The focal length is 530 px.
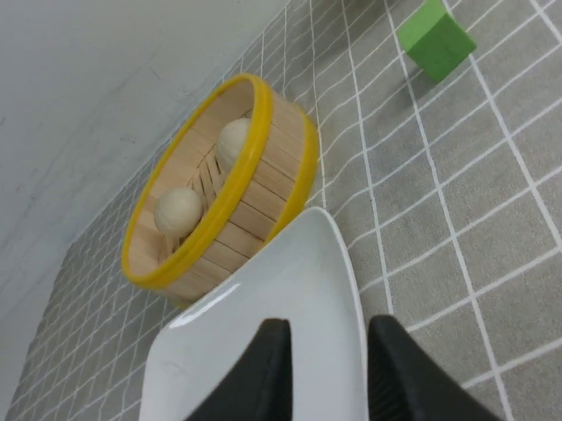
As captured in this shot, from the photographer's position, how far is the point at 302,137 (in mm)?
443

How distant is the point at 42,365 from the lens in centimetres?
83.1

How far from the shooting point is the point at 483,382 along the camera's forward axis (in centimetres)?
23.3

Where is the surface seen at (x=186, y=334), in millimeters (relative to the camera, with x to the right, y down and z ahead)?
(-77, 102, 438)

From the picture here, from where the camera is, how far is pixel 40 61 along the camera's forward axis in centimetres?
80.9

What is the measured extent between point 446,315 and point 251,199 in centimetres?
18.2

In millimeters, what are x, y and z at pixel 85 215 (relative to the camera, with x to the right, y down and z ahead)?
(-372, 10, 1033)

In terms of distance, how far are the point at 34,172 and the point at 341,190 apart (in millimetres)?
744

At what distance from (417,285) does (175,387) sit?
0.228 m

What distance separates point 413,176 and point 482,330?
0.119m

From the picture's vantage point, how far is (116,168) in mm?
949

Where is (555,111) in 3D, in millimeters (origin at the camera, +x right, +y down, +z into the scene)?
(143, -51, 272)

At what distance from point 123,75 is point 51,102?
134 mm

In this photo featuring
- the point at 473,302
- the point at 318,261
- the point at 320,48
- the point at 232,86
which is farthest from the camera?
the point at 320,48

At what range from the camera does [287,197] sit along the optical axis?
1.369 ft

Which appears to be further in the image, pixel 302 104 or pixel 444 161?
pixel 302 104

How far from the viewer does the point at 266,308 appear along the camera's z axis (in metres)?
0.384

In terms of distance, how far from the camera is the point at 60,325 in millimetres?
863

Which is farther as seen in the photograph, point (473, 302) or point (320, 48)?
point (320, 48)

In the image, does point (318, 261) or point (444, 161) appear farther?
point (318, 261)

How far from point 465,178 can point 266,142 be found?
16.5 cm

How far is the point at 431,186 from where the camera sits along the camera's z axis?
31.9 centimetres

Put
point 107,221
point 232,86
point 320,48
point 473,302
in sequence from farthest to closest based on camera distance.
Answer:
point 107,221 > point 320,48 > point 232,86 > point 473,302
